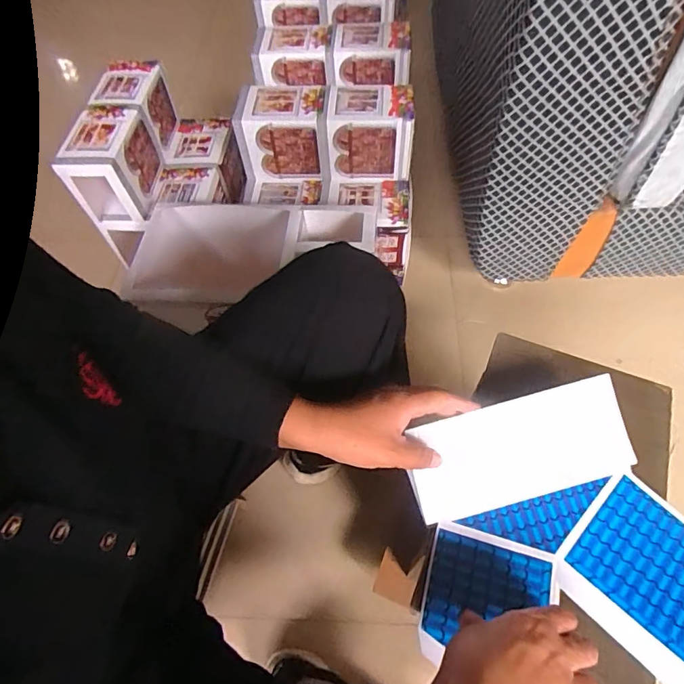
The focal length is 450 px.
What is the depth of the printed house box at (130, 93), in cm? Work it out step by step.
Edges: (101, 76), (176, 123)
Real span ~ 17.3 cm
Apparent span = sqrt((176 - 101)**2 + (123 - 76)**2) = 89 px
Depth = focal length * real span / apparent span = 450 * 17.3 / 89 = 87.5 cm
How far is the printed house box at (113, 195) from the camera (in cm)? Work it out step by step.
Edges: (92, 106), (129, 266)
Real span ~ 29.9 cm
Apparent span = sqrt((129 - 92)**2 + (266 - 106)**2) = 164 px
Depth = focal length * real span / apparent span = 450 * 29.9 / 164 = 82.0 cm
